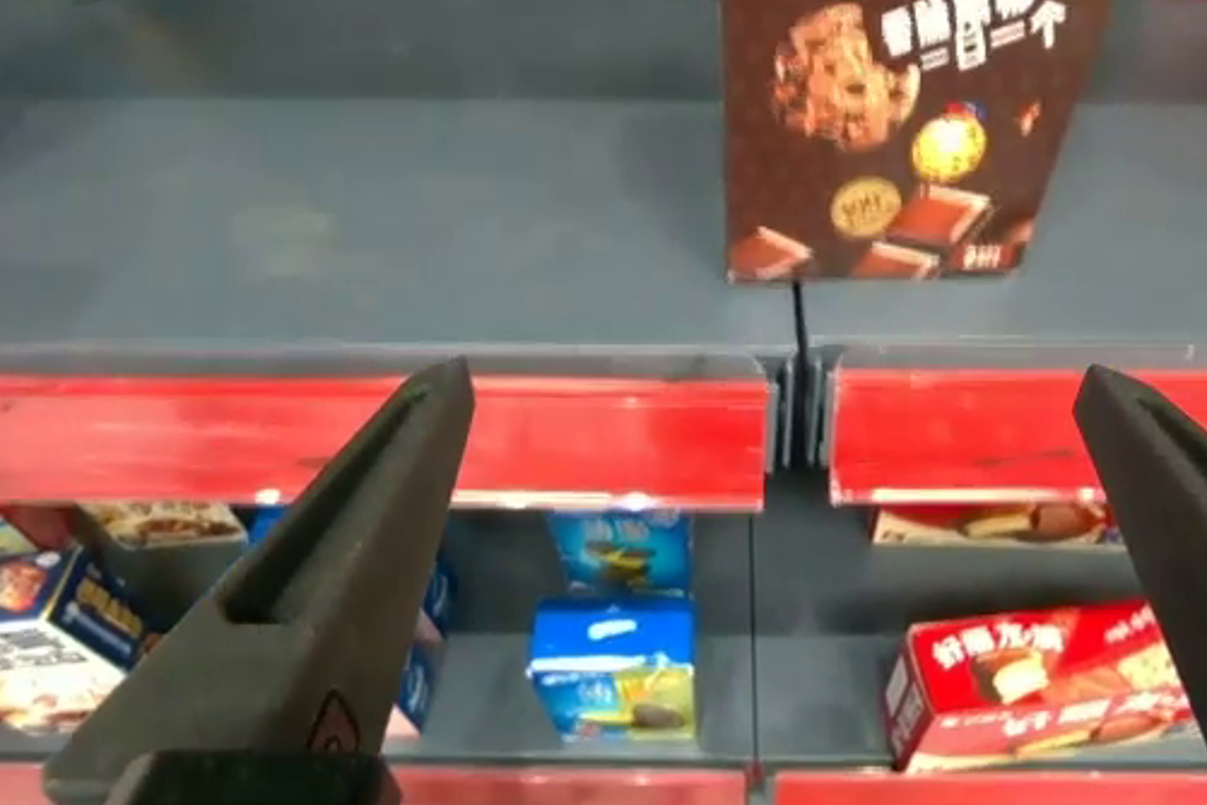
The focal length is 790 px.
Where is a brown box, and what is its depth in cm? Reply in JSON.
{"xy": [909, 126], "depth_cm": 20.4}
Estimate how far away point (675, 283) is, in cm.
24.7
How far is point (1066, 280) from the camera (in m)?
0.246
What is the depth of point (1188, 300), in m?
0.240
